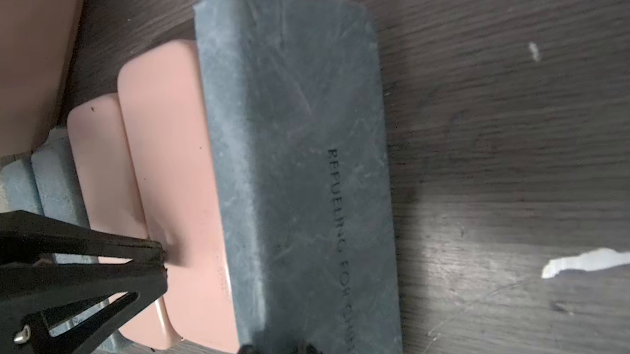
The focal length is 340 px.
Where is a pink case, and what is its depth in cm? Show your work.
Location: (159, 81)
Edge pixels: (154, 48), (196, 342)
Apparent size = sqrt((196 - 154)**2 + (342 - 48)**2) = 297 px
Actual size ~ 16.2 cm
Distance = focal length * actual size / apparent size = 340 * 16.2 / 297 = 18.5 cm
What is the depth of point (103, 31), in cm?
25.5
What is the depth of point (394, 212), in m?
0.15
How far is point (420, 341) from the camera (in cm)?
15.9
